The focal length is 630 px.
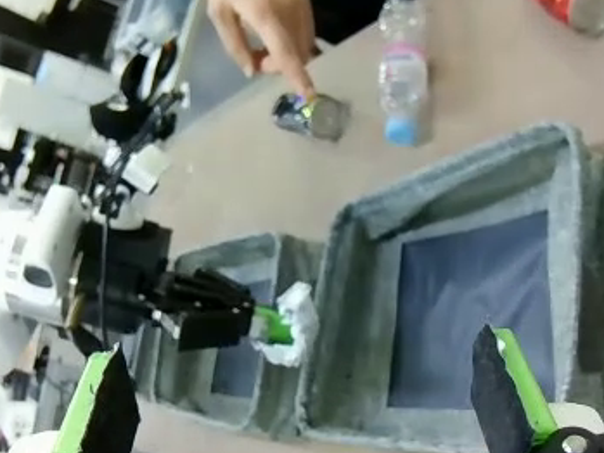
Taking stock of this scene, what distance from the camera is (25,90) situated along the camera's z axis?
430.7cm

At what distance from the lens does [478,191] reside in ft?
1.63

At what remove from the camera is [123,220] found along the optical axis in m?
0.47

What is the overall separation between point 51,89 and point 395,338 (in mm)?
4442

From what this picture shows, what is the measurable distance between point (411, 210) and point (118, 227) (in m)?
0.25

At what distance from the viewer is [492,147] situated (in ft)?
1.45

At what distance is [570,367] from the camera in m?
0.33

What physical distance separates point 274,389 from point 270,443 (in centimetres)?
11.6

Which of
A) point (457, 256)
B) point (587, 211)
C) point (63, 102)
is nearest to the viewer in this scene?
point (587, 211)

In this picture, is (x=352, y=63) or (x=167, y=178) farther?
(x=167, y=178)

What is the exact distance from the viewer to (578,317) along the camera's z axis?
1.117 feet

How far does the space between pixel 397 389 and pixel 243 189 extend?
0.48 metres

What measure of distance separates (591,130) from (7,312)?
19.13 inches

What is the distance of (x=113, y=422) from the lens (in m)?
0.13

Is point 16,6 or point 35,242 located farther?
point 16,6

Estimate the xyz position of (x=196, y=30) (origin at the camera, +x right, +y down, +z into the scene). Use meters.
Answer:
(-0.322, -0.599, 1.852)

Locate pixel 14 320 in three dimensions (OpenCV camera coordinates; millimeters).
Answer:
(-237, 80, 484)

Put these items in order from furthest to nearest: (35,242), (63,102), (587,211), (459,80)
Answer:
(63,102) > (459,80) > (35,242) > (587,211)

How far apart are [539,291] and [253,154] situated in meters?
0.58

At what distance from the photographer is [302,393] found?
0.55m

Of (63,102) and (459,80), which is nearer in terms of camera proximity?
(459,80)

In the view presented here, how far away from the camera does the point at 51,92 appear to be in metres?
4.40

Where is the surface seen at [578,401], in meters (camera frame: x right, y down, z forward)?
(0.165, 0.106, 0.343)
